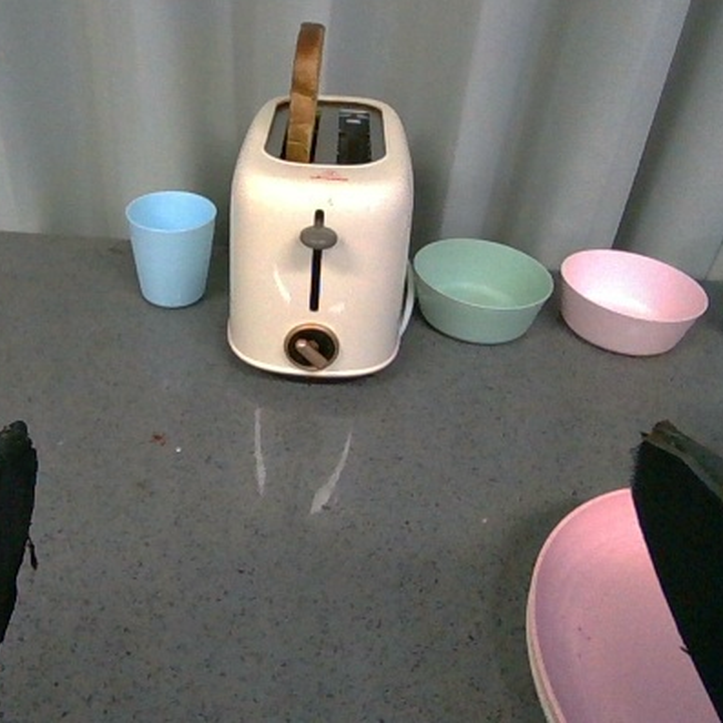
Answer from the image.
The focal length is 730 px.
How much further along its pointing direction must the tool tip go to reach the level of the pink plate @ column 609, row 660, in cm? Close to 14.4 centimeters.
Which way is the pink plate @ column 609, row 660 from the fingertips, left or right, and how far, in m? About 0.163 meters to the right, I think.
